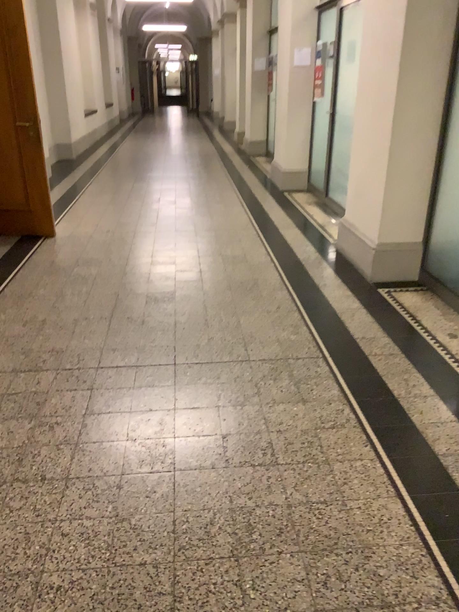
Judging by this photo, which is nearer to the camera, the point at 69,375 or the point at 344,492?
the point at 344,492

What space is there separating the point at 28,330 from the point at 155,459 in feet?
4.82

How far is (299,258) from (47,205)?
2.38 meters

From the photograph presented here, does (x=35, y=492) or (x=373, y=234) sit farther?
(x=373, y=234)

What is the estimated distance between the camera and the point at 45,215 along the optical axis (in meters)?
4.71

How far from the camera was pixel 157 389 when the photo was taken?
247cm

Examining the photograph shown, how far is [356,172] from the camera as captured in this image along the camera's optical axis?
416 cm

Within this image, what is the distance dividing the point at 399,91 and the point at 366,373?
1.89m

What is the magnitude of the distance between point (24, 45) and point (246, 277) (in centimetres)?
278

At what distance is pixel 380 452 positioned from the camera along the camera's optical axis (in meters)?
2.05

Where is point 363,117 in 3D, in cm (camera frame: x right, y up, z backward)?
(106, 143, -400)

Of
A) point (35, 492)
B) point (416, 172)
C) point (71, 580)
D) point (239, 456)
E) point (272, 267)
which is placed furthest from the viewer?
point (272, 267)

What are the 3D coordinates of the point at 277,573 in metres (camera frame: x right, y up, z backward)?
(0.15, -0.83, -1.54)

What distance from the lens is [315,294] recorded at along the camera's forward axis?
3.60 m

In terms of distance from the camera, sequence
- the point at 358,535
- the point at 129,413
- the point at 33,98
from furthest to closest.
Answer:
the point at 33,98 > the point at 129,413 > the point at 358,535

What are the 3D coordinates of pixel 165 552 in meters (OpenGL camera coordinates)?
(-0.20, -0.80, -1.61)

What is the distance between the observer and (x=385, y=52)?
143 inches

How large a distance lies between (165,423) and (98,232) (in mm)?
2994

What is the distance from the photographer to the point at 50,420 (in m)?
2.24

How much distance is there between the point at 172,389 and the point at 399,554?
4.07ft

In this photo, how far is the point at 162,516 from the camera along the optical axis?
1.74m

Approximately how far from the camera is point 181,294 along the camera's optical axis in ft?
11.7
